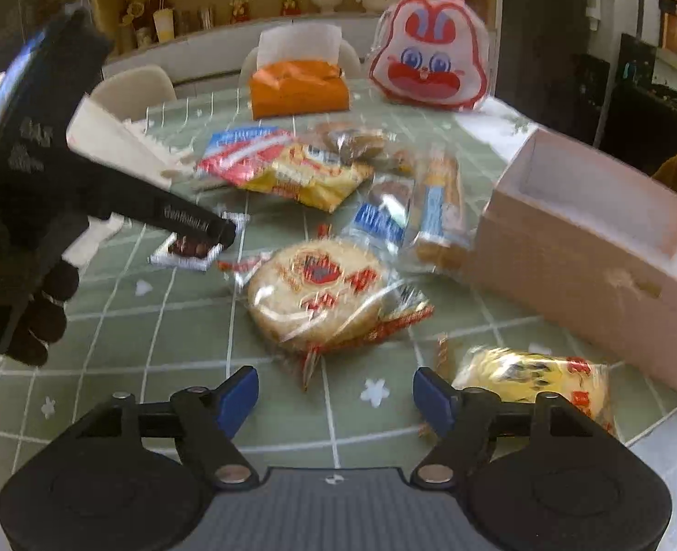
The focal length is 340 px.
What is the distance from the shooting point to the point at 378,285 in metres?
0.185

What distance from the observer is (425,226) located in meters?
0.211

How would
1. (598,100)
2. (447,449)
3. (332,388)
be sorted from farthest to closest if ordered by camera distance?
(598,100) → (332,388) → (447,449)

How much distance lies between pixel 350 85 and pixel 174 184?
0.424 metres

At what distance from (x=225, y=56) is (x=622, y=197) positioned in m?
1.381

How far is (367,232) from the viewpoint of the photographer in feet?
0.824

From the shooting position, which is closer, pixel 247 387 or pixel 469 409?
pixel 469 409

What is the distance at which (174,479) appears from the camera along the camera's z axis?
4.8 cm

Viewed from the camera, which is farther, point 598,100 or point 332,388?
point 598,100

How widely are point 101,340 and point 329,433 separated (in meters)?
0.161

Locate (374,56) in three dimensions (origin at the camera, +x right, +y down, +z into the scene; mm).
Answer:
(65, -395, 526)

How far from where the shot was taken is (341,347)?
17.4 centimetres

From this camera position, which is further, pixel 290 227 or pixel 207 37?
pixel 207 37

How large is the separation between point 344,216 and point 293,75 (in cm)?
33.7

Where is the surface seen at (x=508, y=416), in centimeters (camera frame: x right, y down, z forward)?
(4.6, 3.7, 7.9)

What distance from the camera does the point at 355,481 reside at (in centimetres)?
5.4

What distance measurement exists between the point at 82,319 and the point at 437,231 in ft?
0.836

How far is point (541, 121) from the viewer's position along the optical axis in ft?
6.476

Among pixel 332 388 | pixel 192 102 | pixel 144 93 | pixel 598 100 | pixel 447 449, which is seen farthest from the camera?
pixel 598 100

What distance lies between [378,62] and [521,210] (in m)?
0.488

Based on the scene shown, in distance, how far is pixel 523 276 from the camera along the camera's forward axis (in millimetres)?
191

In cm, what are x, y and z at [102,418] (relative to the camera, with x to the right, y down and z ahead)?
(-6.0, 3.6, 6.7)

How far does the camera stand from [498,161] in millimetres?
372
